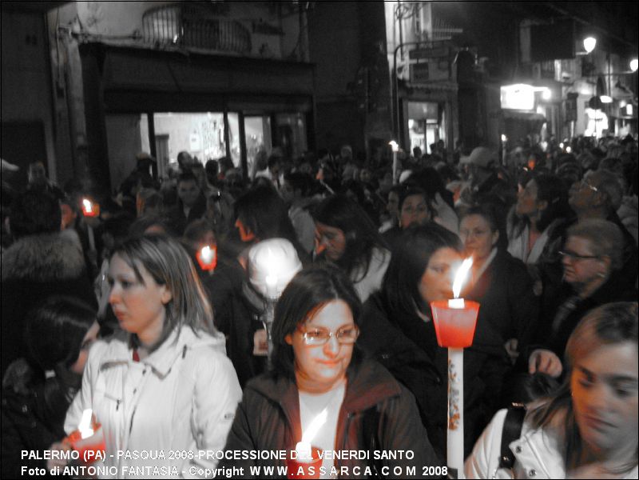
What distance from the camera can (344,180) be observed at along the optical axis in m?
10.2

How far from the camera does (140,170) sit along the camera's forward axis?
11125 millimetres

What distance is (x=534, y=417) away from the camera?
201 cm

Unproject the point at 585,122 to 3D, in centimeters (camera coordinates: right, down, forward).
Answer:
(1627, -717, 4222)

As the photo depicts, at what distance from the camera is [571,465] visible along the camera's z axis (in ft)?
6.22

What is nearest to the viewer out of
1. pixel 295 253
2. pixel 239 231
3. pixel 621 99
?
pixel 295 253

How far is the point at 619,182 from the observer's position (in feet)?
20.3

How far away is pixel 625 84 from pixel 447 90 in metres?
28.0

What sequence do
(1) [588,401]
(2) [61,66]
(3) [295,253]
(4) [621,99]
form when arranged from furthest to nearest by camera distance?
(4) [621,99], (2) [61,66], (3) [295,253], (1) [588,401]

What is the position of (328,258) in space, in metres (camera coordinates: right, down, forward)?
(0.06, 0.11, 4.16)

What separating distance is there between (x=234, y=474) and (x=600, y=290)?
216 cm

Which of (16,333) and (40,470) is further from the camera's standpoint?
(16,333)

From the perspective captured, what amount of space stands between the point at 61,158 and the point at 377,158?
7.52m

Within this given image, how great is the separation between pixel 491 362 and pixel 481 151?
268 inches

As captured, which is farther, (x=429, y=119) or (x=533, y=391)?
(x=429, y=119)

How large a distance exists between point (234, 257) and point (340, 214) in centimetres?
99

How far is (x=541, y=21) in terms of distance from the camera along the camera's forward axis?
3055cm

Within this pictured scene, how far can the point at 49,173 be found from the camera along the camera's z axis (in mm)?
13344

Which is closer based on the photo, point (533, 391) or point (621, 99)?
point (533, 391)

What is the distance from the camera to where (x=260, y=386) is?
2271mm

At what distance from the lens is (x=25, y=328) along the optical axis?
10.5 feet

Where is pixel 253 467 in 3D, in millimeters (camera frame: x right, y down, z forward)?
(-208, 717, 2176)

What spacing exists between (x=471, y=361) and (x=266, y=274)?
1.18 meters
